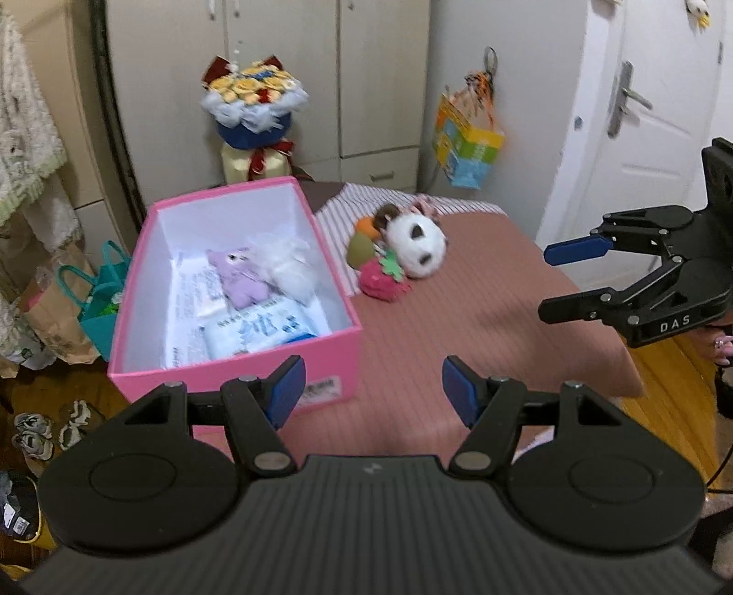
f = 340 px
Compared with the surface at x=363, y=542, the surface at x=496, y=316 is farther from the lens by 37.7 centimeters.
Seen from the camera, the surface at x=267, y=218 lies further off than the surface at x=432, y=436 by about 17.3 centimeters.
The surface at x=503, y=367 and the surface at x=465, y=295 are 11.9 centimeters apart.
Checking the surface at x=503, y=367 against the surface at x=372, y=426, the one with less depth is the surface at x=372, y=426.
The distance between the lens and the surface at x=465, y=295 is 44.4 centimeters.
